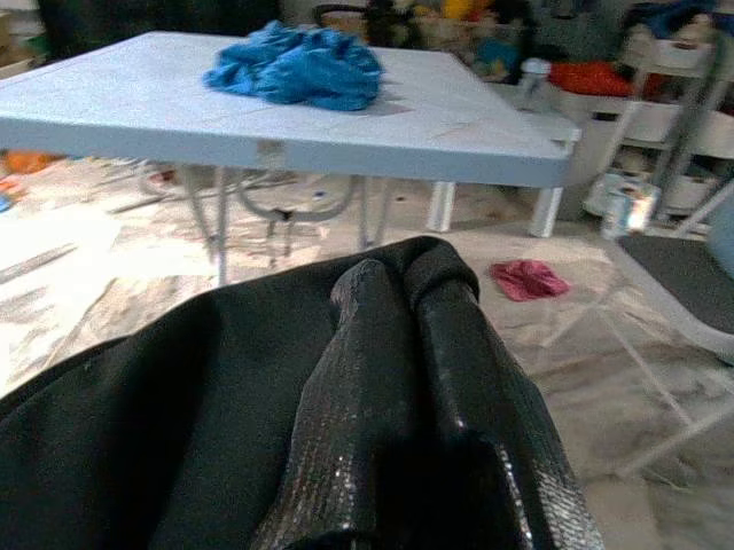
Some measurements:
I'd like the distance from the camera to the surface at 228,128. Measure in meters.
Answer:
0.554
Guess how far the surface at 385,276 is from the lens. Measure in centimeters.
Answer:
8.8
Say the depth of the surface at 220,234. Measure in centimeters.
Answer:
101.6
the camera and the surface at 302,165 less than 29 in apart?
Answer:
yes
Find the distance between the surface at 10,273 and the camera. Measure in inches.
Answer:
54.9
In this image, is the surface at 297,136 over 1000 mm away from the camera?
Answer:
no
